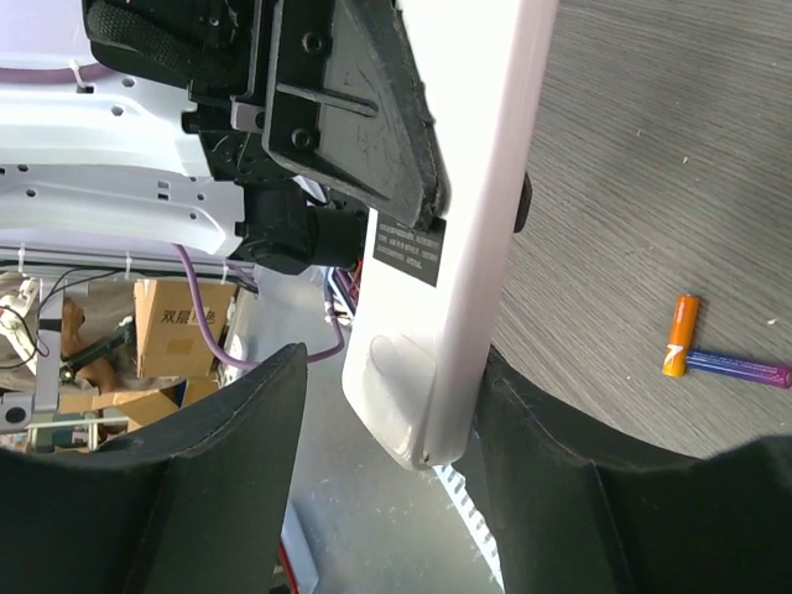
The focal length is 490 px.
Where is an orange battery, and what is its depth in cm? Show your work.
Pixel: (683, 324)
Edge pixels: (672, 376), (689, 295)
Size in the image = sqrt((689 - 672)**2 + (376 - 295)**2) = 83 px
Physical size ~ 4.3 cm
Distance = focal length * physical size / size in the image = 490 * 4.3 / 83 = 25.4 cm
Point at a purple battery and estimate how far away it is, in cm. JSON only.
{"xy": [769, 374], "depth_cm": 21.6}
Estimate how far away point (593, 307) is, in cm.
30.1
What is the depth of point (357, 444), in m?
0.528
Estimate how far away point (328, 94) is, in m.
0.145
